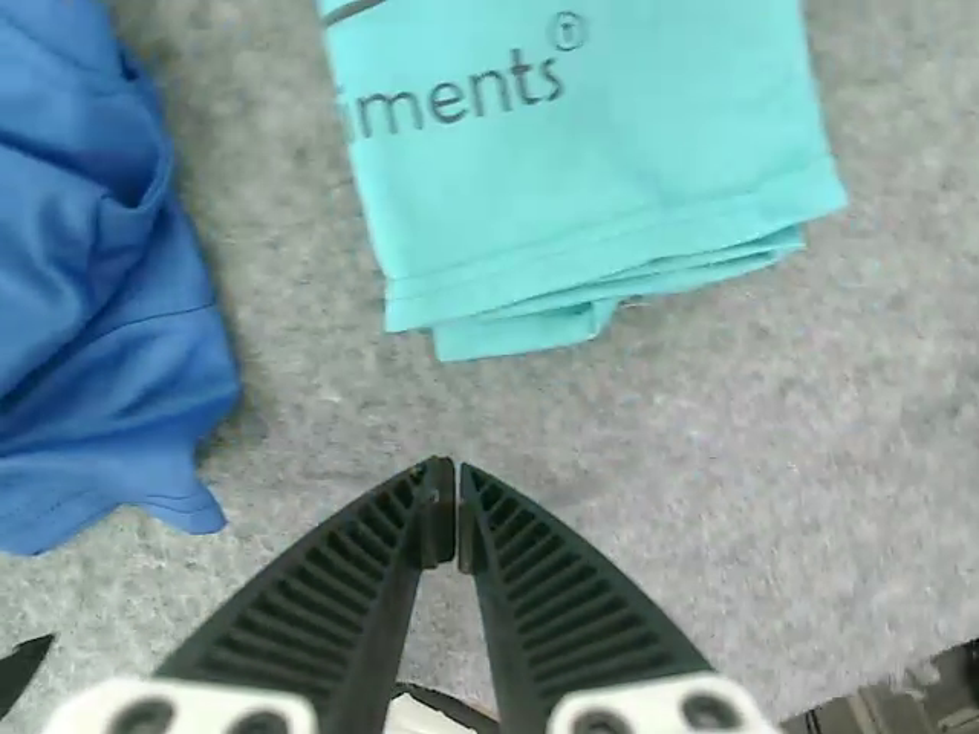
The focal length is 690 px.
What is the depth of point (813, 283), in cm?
25.4
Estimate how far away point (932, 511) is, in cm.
27.5
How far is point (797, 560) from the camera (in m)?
0.28
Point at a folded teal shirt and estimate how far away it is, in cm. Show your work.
Pixel: (582, 170)
Opposite edges: (358, 190), (817, 94)
Span in pixels = √((817 − 358)² + (190 − 94)²) = 469 px
Real span ≈ 14.9 cm
Depth = focal length × real span / span in pixels = 690 × 14.9 / 469 = 21.9 cm
